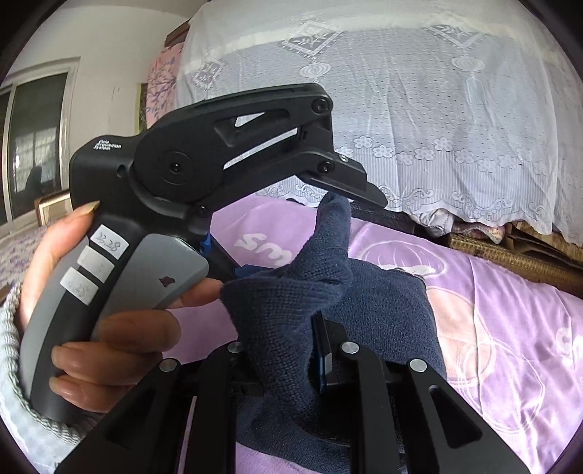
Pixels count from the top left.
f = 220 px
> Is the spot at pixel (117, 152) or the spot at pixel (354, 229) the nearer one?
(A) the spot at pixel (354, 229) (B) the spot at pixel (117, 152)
(B) the spot at pixel (117, 152)
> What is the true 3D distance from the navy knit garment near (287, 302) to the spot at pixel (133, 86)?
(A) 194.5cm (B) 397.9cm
(A) 194.5cm
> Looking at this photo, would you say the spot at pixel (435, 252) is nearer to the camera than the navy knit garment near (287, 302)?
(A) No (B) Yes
(A) No
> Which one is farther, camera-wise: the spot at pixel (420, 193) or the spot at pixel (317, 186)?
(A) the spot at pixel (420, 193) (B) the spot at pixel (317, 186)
(A) the spot at pixel (420, 193)
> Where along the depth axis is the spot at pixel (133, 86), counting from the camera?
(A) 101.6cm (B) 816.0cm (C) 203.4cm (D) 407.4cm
(A) 101.6cm
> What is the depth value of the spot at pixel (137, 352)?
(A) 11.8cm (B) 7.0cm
(B) 7.0cm
